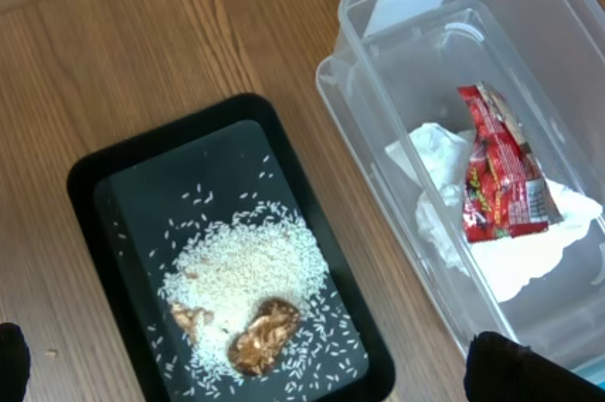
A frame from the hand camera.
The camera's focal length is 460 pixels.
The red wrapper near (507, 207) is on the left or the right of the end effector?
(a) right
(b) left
(a)
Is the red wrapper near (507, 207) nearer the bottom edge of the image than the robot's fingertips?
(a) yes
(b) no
(b)
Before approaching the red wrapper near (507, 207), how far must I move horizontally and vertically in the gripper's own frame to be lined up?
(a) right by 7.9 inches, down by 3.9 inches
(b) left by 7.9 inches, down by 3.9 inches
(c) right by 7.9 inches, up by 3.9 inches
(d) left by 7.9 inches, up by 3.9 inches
(a)
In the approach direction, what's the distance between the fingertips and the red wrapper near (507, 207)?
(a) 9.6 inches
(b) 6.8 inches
(a)
